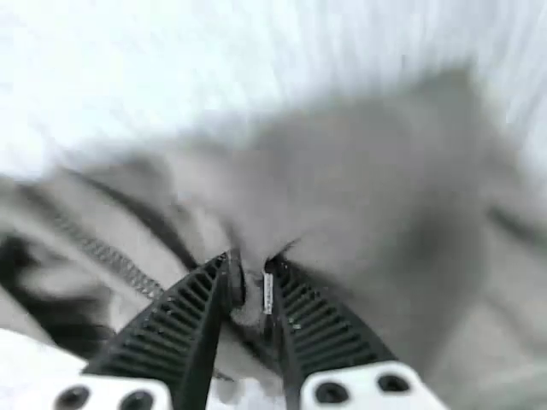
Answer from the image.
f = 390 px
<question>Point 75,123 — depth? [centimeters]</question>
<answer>14.9</answer>
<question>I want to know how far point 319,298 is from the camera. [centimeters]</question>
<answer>10.7</answer>
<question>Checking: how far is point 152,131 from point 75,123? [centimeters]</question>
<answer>2.9</answer>
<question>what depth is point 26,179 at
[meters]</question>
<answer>0.155</answer>
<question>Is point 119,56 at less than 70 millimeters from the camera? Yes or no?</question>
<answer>No.</answer>
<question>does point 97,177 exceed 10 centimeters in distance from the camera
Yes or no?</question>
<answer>Yes.</answer>
